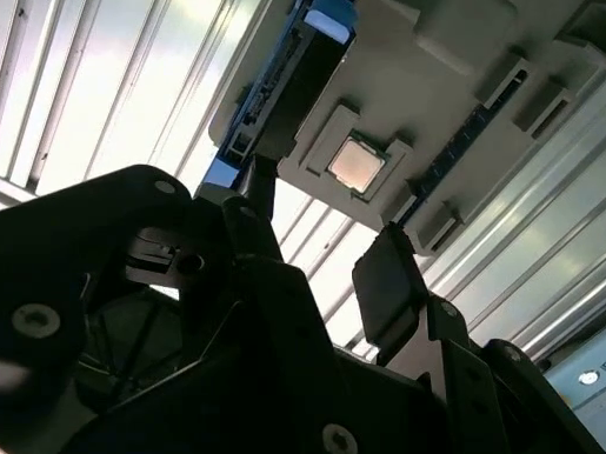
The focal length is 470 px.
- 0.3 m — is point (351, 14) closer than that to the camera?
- Yes
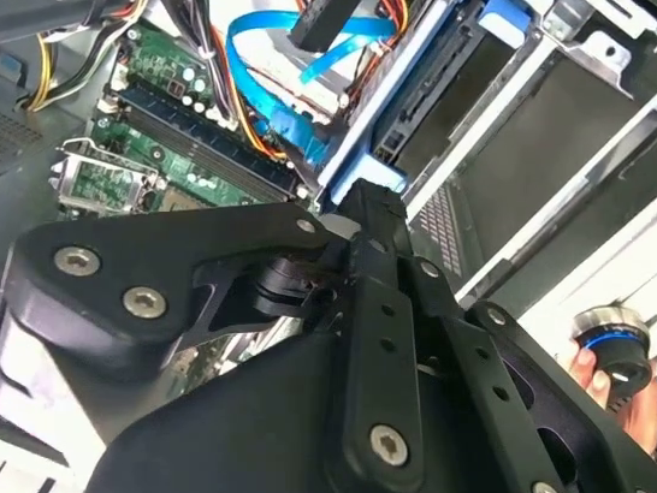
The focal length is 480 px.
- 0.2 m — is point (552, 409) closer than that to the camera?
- Yes
